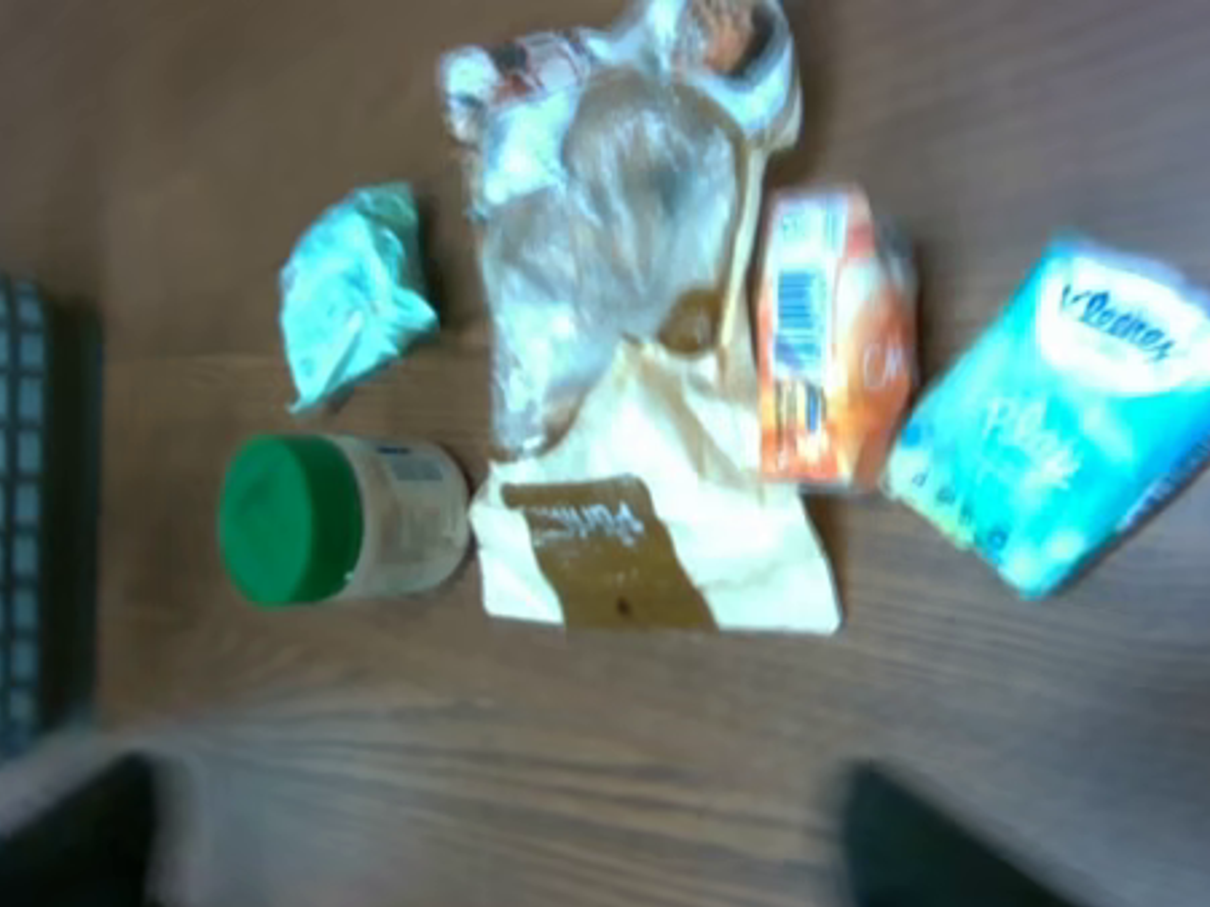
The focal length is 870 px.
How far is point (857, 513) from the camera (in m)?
0.26
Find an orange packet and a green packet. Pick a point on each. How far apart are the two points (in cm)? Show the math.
Orange packet: pixel (833, 304), depth ≈ 21.7 cm
Green packet: pixel (355, 307), depth ≈ 38.4 cm
Gap in the image plane ≈ 15.4 cm
Depth gap = 38.4 − 21.7 = 16.7 cm
Distance = √(gap in the image plane² + depth gap²) = √(15.4² + 16.7²) = 22.7 cm
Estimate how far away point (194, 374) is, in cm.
54.6
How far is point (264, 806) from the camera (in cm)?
48.6
